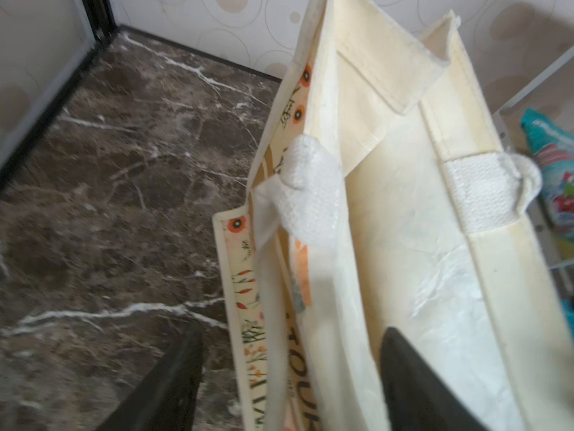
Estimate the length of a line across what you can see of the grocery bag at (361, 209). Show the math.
Real size: about 31.4 cm
Edges: (215, 232), (540, 182)
Apparent size = sqrt((540 - 215)^2 + (232 - 182)^2) = 329 px
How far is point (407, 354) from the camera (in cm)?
7.9
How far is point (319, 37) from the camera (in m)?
0.115
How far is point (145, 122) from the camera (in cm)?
39.1
